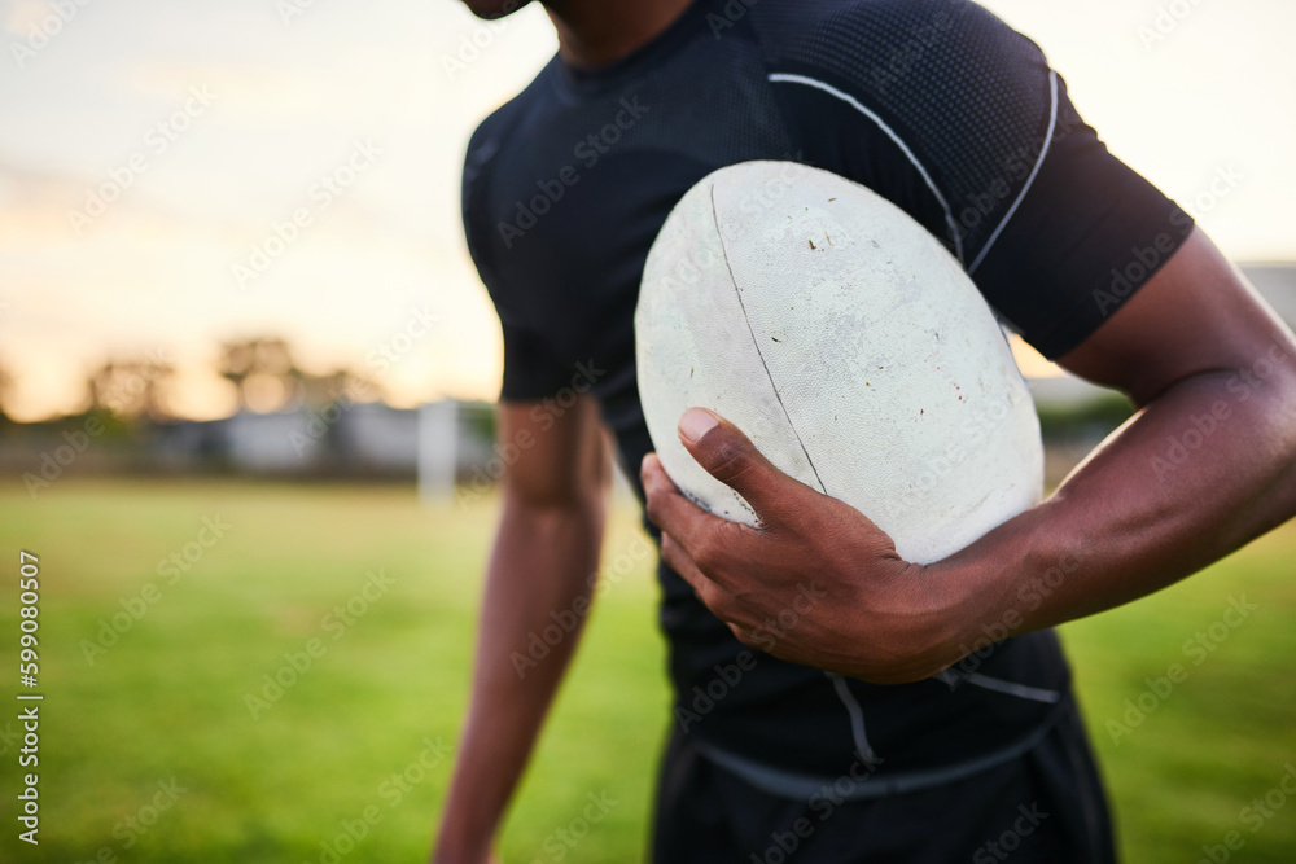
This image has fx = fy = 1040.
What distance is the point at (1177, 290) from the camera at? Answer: about 53.4 centimeters
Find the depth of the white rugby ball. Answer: about 57.3 centimeters
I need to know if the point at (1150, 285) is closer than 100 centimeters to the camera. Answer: yep
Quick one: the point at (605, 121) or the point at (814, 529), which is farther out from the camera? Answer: the point at (605, 121)
